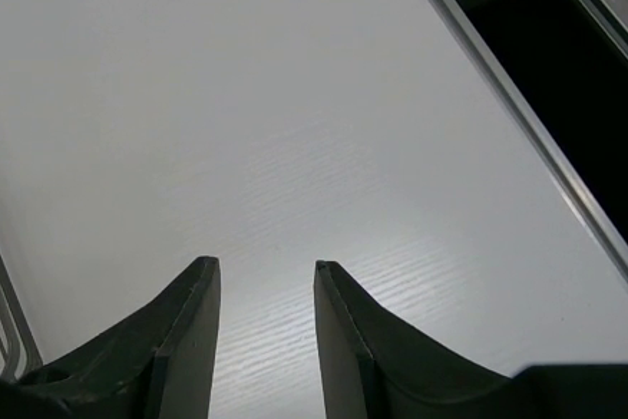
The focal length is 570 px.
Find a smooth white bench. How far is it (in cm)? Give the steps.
Pixel: (234, 58)
Endpoints: (4, 257), (447, 29)
Apparent size = √((447 − 4)² + (257 − 29)²) = 498 px
Real size ≈ 38.0 cm
Depth = focal length × real size / apparent size = 570 × 38.0 / 498 = 43.5 cm
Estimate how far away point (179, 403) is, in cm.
9.1
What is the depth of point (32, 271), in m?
0.378
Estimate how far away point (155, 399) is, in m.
0.074
